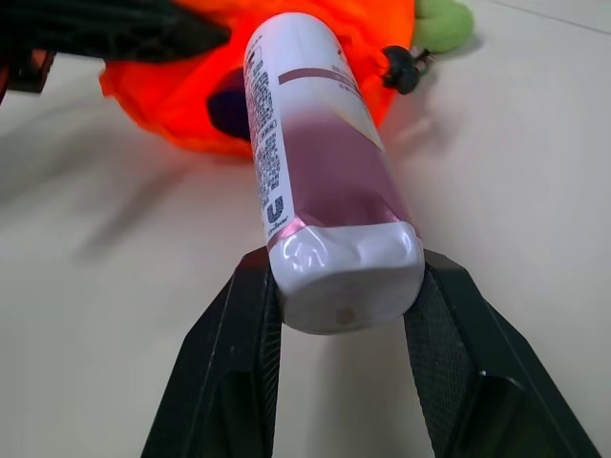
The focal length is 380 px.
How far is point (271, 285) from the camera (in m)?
0.073
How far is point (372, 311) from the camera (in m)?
0.080
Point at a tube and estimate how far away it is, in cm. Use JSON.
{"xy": [315, 182], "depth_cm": 8.0}
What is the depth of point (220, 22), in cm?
14.1
